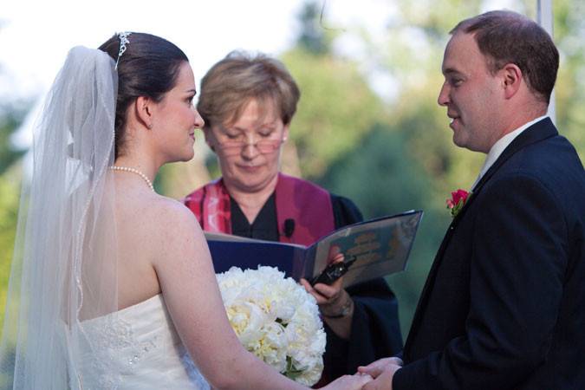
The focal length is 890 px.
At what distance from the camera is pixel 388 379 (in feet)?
10.1

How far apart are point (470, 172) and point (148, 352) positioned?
43.5 ft

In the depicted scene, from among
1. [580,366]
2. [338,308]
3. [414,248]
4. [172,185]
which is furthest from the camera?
[172,185]

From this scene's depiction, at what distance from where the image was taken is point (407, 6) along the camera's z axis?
62.0ft

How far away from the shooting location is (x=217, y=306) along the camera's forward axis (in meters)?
2.94

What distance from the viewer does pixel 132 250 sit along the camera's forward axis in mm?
2908

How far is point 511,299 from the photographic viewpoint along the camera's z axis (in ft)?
8.87

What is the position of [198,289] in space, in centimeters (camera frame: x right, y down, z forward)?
(-31, 31, 289)

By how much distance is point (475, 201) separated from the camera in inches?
117

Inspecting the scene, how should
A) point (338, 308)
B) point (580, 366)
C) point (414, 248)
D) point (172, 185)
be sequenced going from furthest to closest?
point (172, 185) > point (414, 248) > point (338, 308) > point (580, 366)

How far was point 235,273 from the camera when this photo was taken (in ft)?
11.1

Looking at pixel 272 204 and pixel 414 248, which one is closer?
pixel 272 204

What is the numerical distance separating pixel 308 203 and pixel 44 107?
5.84ft

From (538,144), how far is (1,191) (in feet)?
19.7

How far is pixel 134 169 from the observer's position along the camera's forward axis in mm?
3051

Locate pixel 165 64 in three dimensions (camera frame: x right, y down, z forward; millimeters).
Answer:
(-444, -455, 3102)

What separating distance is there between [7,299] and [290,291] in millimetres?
1045

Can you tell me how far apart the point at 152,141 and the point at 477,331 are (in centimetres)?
127

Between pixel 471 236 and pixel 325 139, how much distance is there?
1433 centimetres

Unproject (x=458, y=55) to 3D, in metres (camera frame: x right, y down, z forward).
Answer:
(0.58, -0.49, 3.13)

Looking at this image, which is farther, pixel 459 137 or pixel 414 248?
pixel 414 248

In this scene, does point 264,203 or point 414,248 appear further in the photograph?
point 414,248

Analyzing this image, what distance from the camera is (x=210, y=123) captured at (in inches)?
177
